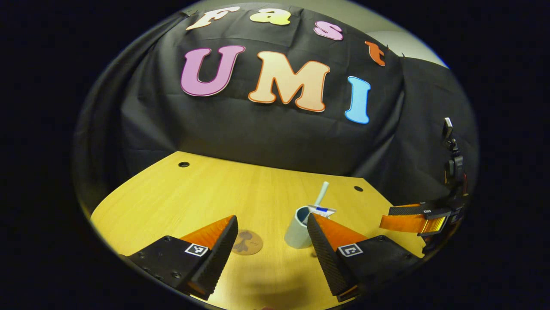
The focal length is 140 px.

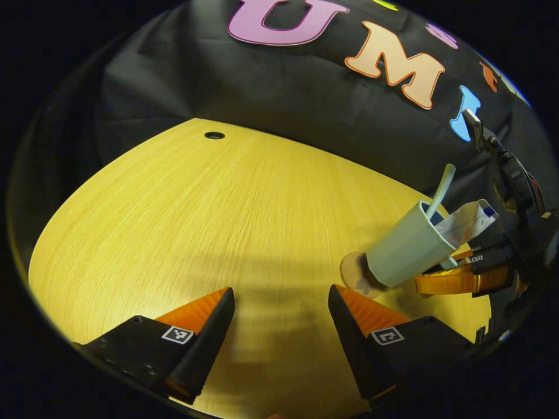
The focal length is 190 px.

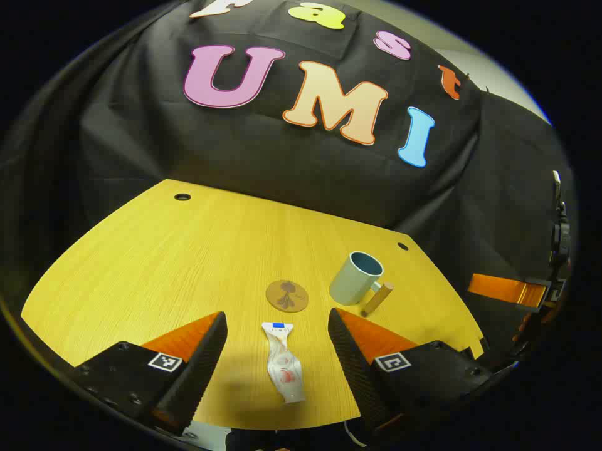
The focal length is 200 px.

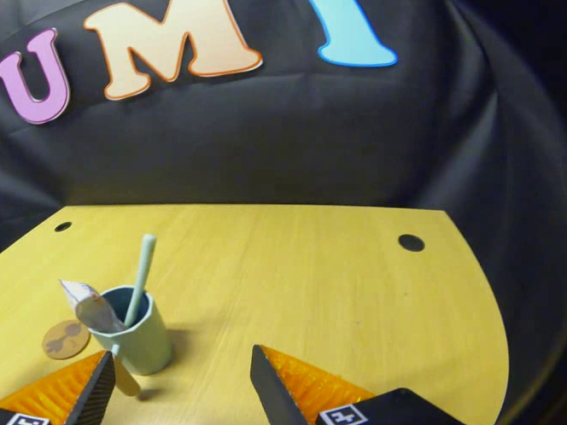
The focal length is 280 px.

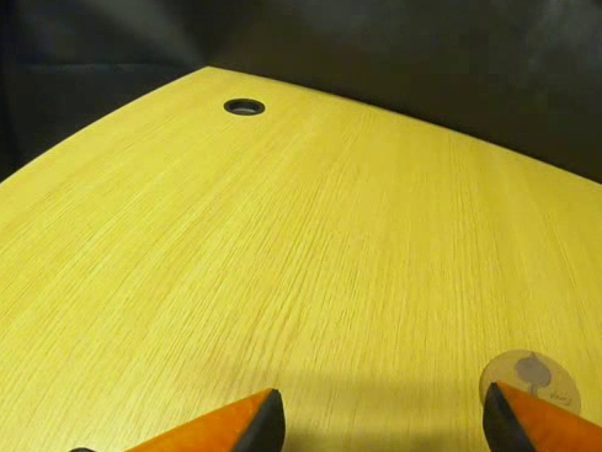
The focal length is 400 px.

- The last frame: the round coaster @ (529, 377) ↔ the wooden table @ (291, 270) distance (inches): 7.7
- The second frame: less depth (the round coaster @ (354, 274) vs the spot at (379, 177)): round coaster @ (354, 274)
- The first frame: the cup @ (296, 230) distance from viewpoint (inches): 9.4
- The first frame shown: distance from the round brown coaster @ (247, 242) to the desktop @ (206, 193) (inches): 8.7
